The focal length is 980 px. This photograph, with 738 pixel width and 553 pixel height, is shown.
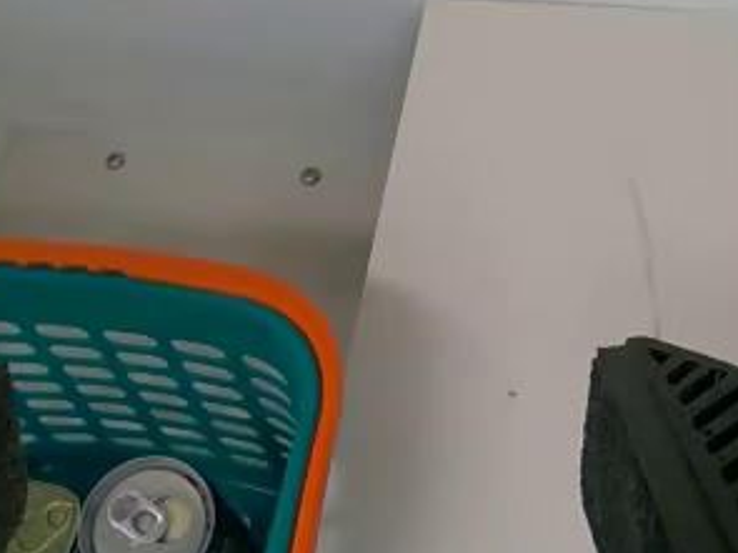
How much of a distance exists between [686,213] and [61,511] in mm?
337

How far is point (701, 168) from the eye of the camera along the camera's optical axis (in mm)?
444

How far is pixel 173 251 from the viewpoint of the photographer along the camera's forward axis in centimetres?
64.1

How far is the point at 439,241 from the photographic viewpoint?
44.2 centimetres

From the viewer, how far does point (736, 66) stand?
1.540 ft

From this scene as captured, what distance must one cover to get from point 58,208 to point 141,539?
347 millimetres

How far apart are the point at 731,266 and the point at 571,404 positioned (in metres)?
0.095

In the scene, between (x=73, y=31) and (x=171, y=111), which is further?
(x=171, y=111)

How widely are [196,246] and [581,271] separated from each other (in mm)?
297

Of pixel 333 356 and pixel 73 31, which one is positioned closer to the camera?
pixel 333 356

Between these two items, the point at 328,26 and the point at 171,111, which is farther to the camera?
the point at 171,111

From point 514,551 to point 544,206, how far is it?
15.7cm

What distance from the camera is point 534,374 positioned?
15.97 inches

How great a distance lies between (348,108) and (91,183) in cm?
19.3

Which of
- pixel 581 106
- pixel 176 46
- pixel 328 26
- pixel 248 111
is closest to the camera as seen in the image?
pixel 581 106

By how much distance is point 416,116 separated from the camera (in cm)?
47.8

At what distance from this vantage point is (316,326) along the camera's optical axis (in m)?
0.366

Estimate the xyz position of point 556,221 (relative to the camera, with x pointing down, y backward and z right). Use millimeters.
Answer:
(-25, -440, 84)

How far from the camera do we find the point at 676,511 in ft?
0.285

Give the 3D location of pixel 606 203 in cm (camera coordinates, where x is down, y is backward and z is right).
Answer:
(-3.3, -44.1, 10.7)

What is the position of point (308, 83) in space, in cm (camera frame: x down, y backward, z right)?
(-11.7, -59.5, -3.7)

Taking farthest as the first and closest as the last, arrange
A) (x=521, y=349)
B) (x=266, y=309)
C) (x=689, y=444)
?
(x=521, y=349)
(x=266, y=309)
(x=689, y=444)

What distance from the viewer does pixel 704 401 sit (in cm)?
10.1
